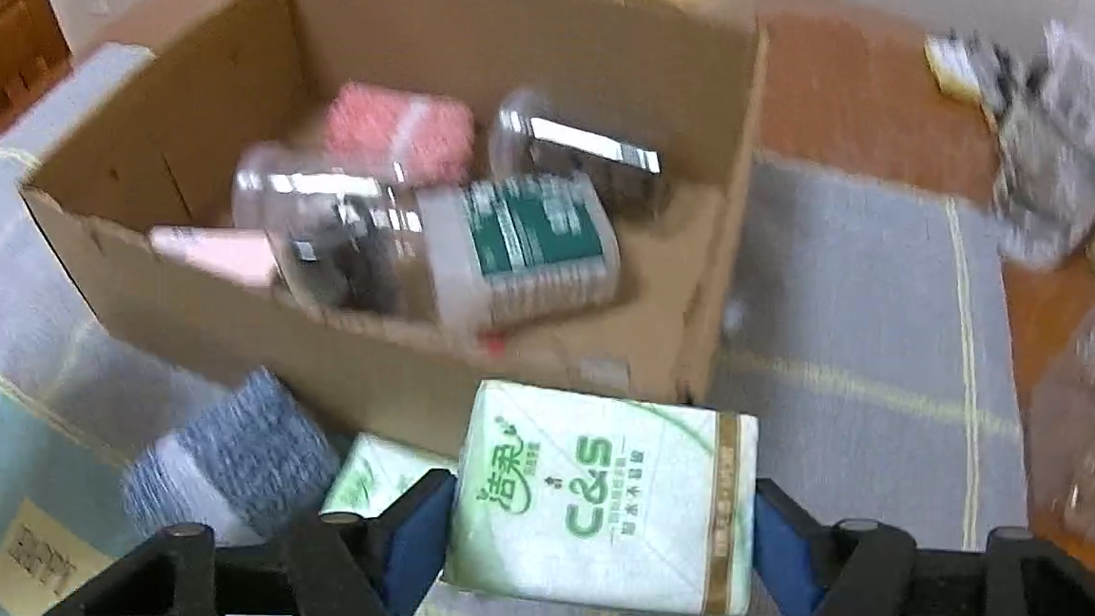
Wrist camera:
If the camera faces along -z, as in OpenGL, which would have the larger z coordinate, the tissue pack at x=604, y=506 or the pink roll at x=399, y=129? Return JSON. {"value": "the tissue pack"}
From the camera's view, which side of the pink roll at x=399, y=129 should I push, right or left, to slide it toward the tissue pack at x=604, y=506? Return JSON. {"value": "left"}
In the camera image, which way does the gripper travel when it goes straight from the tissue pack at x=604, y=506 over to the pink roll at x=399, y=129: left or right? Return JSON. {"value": "left"}
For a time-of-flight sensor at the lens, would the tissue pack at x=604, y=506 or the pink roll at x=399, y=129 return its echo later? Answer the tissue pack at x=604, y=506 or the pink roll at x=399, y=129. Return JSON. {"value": "the pink roll"}
